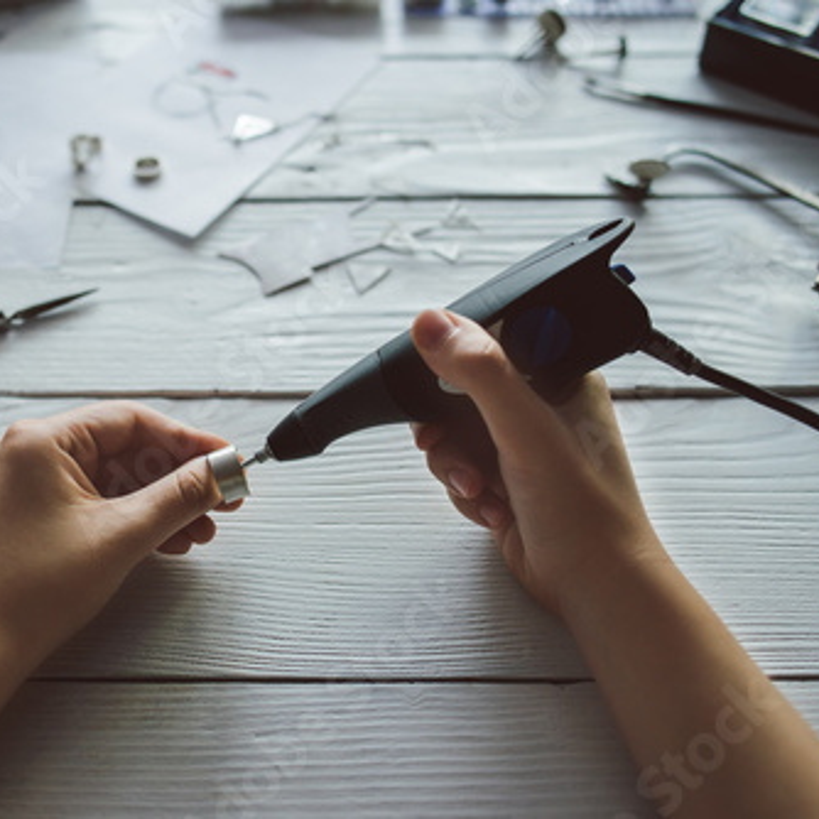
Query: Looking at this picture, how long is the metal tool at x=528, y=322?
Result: Lengthwise, the metal tool at x=528, y=322 comes in at around 0.183 m.
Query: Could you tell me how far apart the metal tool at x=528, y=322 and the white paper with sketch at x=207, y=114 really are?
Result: Straight-line distance, the metal tool at x=528, y=322 to the white paper with sketch at x=207, y=114: 0.303 m.
